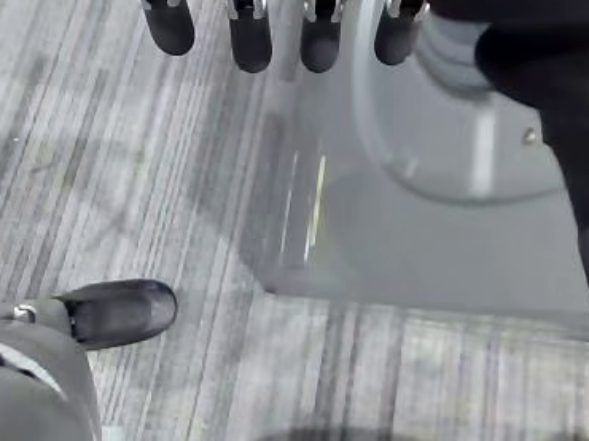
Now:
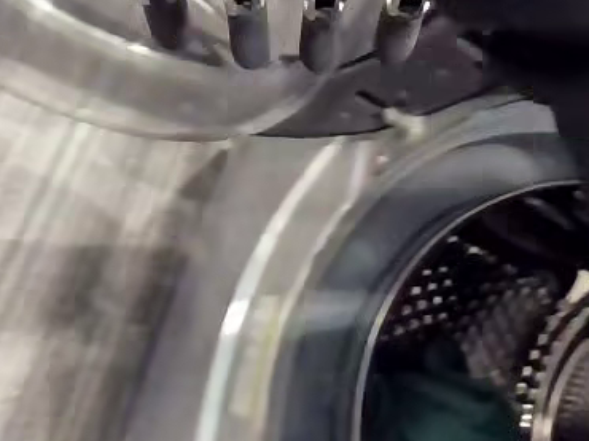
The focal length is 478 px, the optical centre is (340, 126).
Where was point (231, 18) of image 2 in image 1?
on the gripper
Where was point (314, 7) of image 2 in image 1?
on the gripper
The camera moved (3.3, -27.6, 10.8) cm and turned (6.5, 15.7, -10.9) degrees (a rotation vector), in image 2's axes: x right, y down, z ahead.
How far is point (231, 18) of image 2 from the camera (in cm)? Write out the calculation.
In image 1: it moves with the camera, so can't triangulate
Depth by eye ≈ 14.7 cm
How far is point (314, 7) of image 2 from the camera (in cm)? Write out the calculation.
In image 1: it moves with the camera, so can't triangulate
Depth by eye ≈ 13.9 cm
